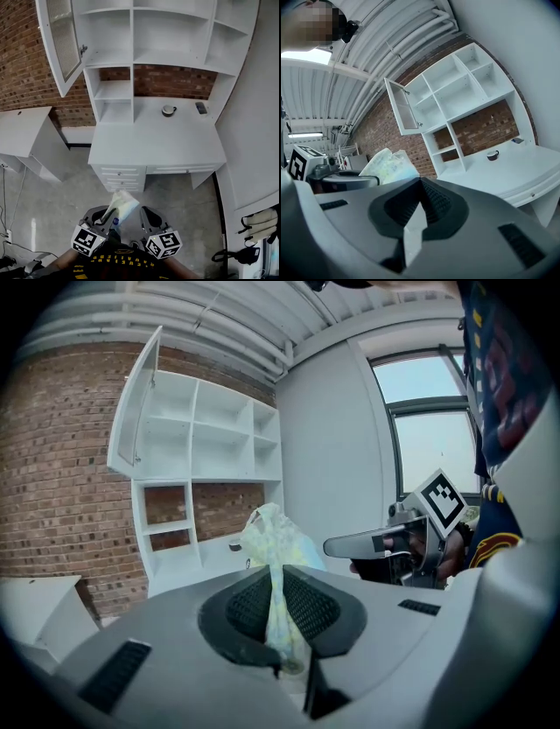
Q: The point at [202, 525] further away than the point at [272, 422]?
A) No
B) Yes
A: A) No
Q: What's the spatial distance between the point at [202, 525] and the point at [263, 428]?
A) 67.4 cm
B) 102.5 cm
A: B) 102.5 cm
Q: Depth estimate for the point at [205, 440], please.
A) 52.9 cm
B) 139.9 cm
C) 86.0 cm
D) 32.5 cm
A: C) 86.0 cm
